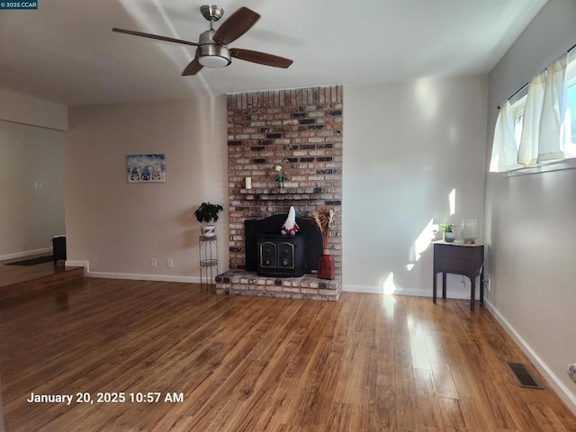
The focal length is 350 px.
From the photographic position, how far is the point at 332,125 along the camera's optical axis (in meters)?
4.36

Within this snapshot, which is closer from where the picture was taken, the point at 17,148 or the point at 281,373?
the point at 281,373

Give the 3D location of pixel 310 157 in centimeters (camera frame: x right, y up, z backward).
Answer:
(29, 75, -445)

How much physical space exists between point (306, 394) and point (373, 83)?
3.52 m

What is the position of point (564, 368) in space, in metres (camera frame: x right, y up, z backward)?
(1.65, -0.91, -2.08)

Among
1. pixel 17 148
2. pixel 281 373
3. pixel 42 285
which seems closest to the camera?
pixel 281 373

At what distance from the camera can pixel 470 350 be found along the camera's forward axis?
8.98 feet

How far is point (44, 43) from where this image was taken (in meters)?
3.05

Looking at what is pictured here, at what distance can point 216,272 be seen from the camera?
16.0ft

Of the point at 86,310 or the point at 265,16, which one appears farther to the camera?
the point at 86,310

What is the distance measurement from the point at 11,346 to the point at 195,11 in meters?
3.04

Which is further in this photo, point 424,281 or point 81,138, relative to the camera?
point 81,138

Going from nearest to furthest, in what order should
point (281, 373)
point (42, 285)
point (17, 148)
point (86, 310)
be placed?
1. point (281, 373)
2. point (86, 310)
3. point (42, 285)
4. point (17, 148)

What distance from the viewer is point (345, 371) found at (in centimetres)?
243

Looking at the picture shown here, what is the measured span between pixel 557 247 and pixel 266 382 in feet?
6.70

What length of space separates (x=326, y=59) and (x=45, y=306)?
13.2 ft

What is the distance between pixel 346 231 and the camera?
442 cm

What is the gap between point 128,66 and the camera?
361 cm

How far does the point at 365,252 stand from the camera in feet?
14.4

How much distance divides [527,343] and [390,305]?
4.61ft

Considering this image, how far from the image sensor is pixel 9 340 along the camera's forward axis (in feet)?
9.80

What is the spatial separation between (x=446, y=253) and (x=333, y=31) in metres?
2.48

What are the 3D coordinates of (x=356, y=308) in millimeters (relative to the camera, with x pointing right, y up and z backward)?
(742, -994, -3770)
